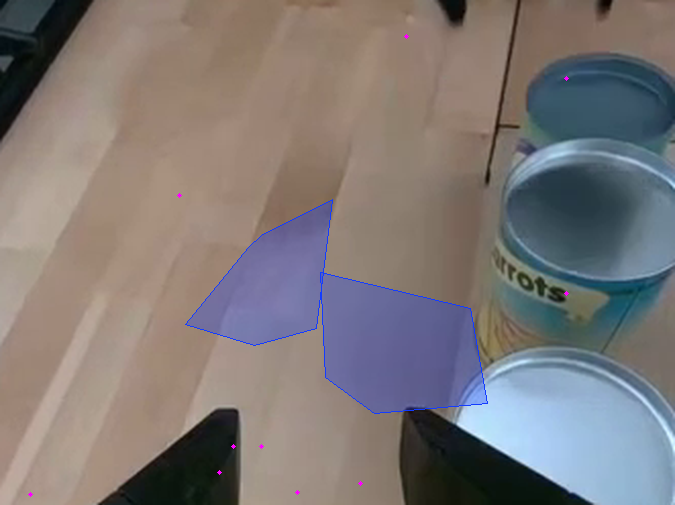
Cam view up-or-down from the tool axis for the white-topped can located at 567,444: down
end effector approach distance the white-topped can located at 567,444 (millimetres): 80
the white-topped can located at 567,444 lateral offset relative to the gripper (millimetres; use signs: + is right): 85
